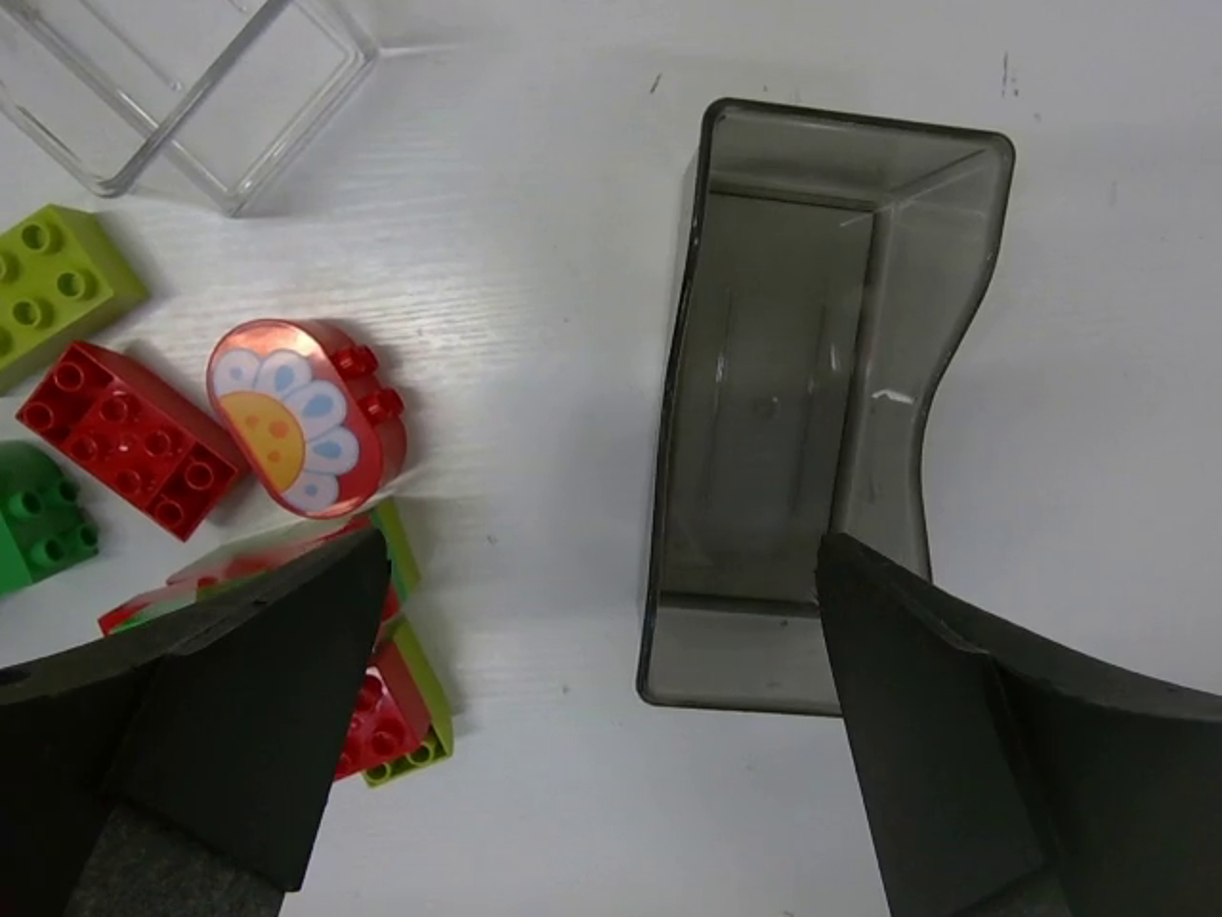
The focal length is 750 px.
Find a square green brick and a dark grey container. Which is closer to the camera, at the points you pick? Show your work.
Square green brick: at (65, 277), depth ≈ 22.4 cm
Dark grey container: at (846, 230), depth ≈ 25.0 cm
Comparison: 22.4 < 25.0
Answer: square green brick
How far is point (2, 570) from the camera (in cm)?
22.5
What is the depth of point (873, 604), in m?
0.115
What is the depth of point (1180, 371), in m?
0.265
